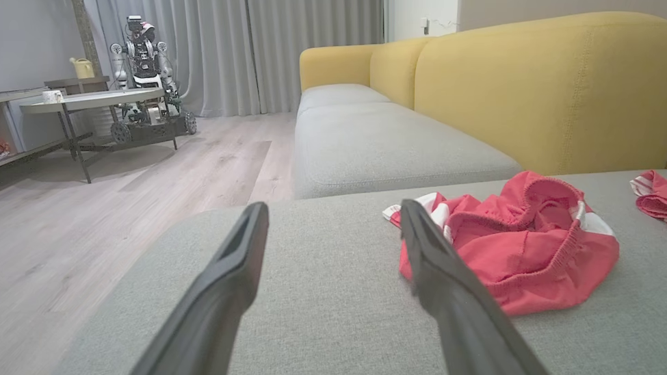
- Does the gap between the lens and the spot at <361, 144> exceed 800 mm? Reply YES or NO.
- YES
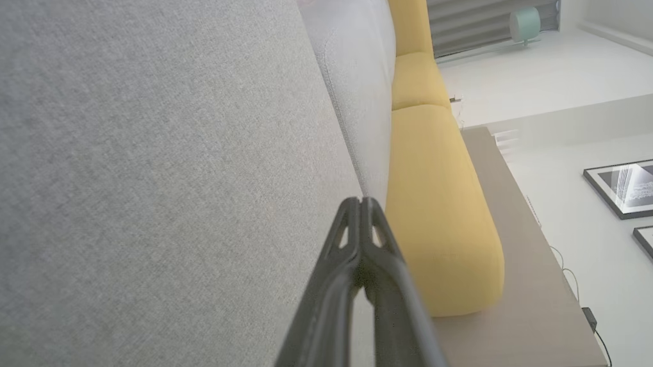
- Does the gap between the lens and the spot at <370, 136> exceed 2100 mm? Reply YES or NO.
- NO
